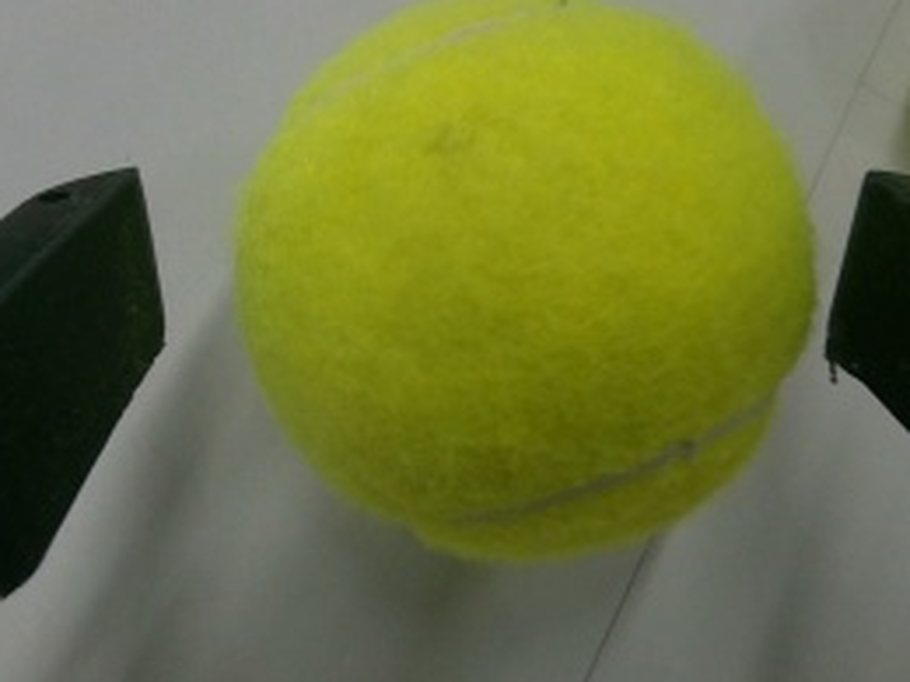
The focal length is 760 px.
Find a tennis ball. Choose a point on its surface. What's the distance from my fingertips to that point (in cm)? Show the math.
Where the fingertips would meet: pixel (481, 236), depth ~ 10.8 cm
Tennis ball: pixel (526, 278), depth ~ 6.2 cm
Ahead = object depth - fingertip depth = 6.2 - 10.8 = -4.6 cm
Right of the fingertips ~ 0.2 cm
Down from the fingertips ~ 0.5 cm
Total distance = sqrt(ahead**2 + right**2 + down**2) = sqrt((-4.6)**2 + 0.2**2 + 0.5**2) = 4.6 cm
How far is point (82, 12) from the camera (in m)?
0.13
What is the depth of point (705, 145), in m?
0.07
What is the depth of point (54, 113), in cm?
12.5
